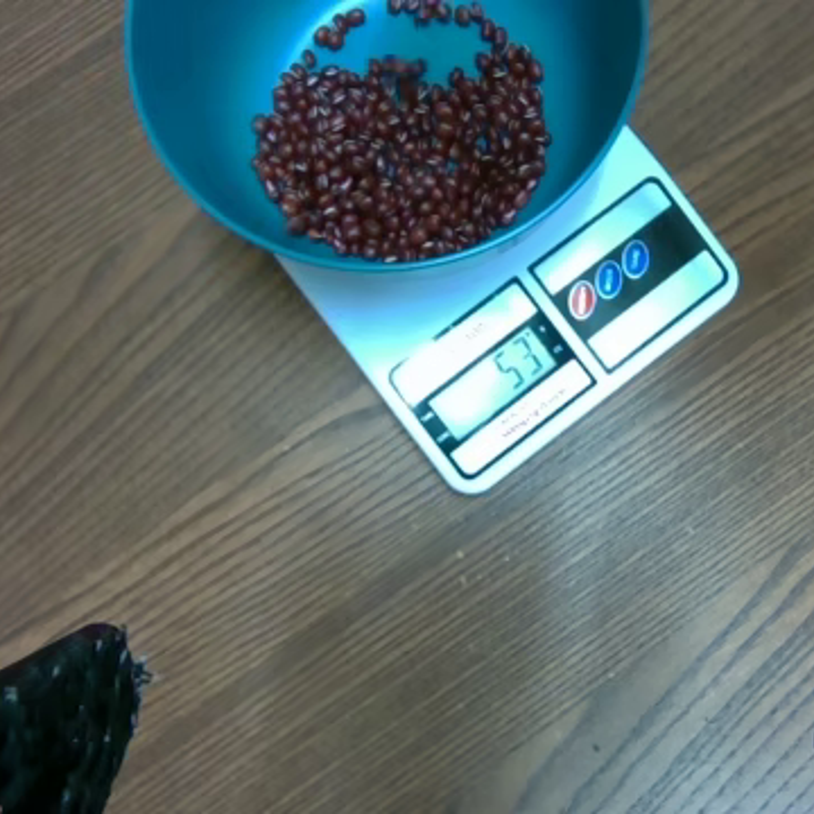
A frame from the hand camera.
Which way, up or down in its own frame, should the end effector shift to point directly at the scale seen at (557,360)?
down

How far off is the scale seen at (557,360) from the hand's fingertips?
around 21.7 centimetres

